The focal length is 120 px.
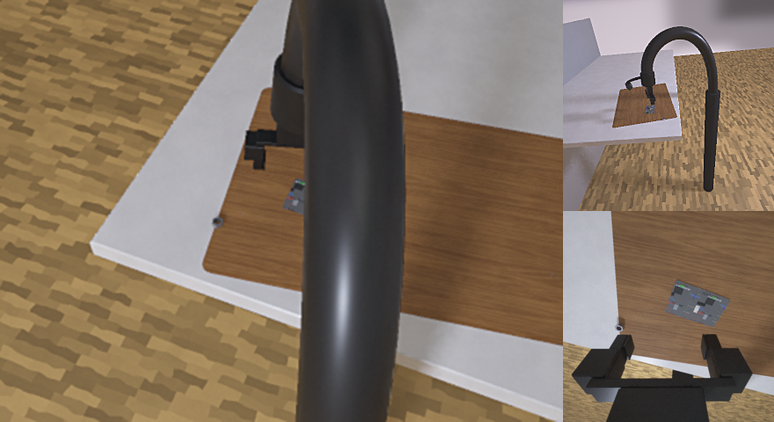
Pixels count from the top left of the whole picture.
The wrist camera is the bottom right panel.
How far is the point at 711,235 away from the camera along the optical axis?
0.432ft

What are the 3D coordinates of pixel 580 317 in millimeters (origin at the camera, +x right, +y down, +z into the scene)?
(-149, 1, 215)

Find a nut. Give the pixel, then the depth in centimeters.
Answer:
[618,328], 21.6 centimeters

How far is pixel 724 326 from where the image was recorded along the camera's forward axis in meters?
0.194

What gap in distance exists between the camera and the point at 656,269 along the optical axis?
0.158m

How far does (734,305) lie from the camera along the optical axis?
173mm

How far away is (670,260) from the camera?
0.151 metres

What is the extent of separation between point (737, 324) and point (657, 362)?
0.178 metres

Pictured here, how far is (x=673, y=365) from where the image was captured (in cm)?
25.9

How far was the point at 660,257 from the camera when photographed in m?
0.150

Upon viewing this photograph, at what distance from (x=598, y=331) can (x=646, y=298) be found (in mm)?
118

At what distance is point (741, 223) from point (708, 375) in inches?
10.93

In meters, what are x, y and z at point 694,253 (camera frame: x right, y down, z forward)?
(0.033, -0.078, 0.143)

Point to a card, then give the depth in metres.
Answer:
(696, 304), 0.178 metres

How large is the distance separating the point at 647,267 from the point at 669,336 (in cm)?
12.1

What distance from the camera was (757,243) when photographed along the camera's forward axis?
13.0cm
